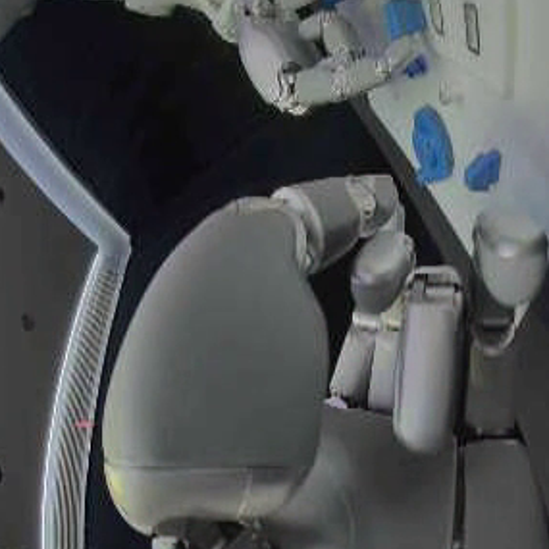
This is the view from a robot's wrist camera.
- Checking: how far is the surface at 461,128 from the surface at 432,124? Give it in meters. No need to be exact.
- approx. 0.03 m
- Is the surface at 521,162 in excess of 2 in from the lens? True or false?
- true
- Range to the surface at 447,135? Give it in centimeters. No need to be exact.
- approx. 18 cm
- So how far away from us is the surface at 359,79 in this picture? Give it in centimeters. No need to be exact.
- approx. 16 cm
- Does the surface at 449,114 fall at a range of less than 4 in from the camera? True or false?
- false
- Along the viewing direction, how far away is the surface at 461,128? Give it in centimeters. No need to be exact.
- approx. 16 cm
